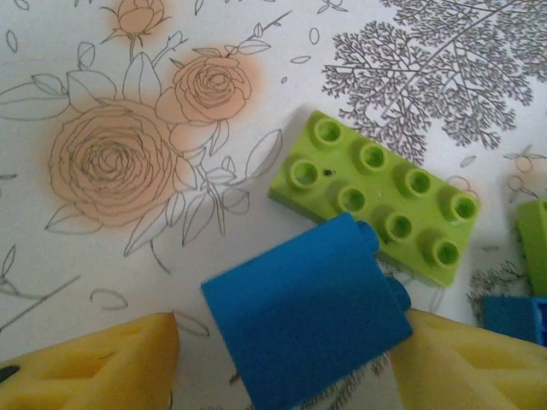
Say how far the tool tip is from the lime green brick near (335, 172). approximately 5 centimetres
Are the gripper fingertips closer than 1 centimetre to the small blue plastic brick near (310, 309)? no
